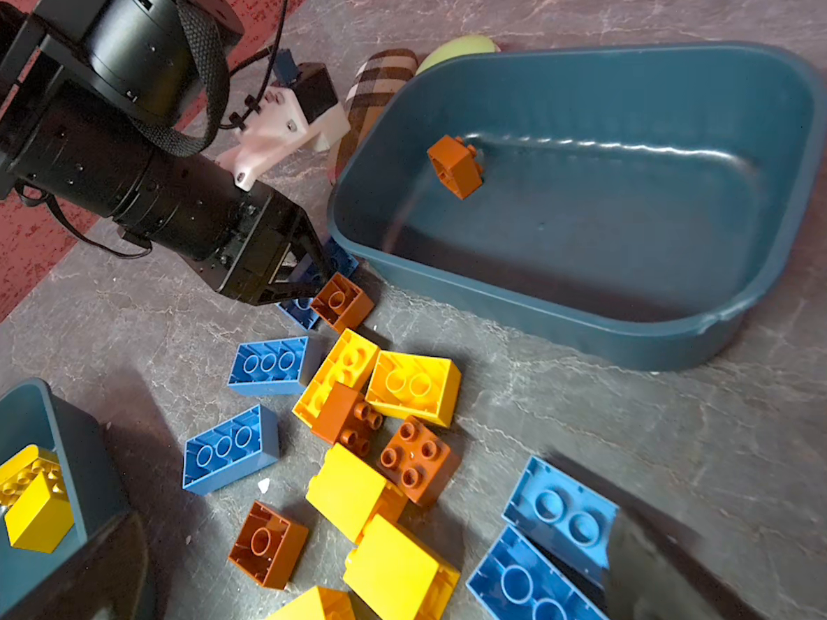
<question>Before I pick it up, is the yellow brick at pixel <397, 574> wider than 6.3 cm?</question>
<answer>no</answer>
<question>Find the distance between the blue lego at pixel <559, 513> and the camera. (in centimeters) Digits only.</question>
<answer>21.2</answer>
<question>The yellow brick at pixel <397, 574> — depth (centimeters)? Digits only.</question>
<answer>21.3</answer>
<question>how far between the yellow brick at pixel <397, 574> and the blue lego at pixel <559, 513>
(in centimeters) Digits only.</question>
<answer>7.8</answer>
